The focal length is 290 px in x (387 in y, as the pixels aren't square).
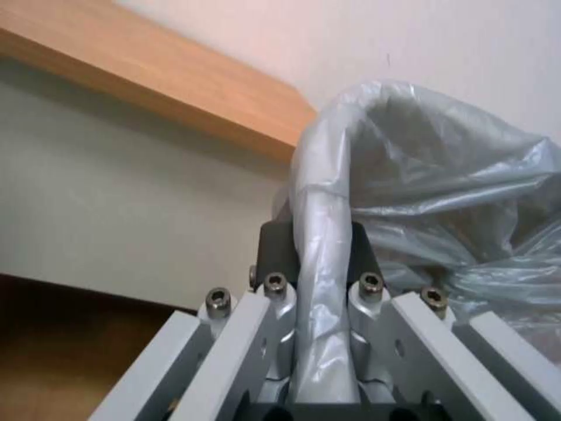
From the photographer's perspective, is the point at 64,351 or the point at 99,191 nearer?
the point at 99,191

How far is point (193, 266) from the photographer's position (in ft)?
0.864

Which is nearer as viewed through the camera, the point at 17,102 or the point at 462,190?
the point at 462,190

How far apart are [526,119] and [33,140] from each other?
917 millimetres

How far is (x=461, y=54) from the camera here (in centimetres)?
59.2

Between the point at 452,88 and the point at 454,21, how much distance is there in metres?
0.101

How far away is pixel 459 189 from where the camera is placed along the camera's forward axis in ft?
0.473

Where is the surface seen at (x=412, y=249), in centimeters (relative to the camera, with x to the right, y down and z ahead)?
(7.8, 1.8, 16.7)

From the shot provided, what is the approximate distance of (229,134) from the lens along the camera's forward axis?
0.685 ft

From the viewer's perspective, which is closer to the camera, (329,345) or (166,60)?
(329,345)

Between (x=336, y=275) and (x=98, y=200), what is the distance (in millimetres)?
208

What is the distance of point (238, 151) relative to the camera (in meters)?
0.228

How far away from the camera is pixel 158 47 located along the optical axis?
0.332m

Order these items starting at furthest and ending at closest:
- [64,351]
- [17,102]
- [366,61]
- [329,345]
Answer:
[366,61], [64,351], [17,102], [329,345]

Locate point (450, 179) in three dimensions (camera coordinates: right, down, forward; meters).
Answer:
(0.087, -0.011, 0.143)

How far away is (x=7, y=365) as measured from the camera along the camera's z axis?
0.391 meters

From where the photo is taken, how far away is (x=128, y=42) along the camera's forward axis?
0.285m

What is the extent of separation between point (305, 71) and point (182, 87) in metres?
0.363

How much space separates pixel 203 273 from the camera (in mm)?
269

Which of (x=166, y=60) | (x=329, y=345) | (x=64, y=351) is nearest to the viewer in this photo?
(x=329, y=345)

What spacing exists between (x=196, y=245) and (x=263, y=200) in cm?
6.8

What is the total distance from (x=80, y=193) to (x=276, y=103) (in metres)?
0.218

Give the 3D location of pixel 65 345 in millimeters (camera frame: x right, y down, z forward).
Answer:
(-335, 162, 437)
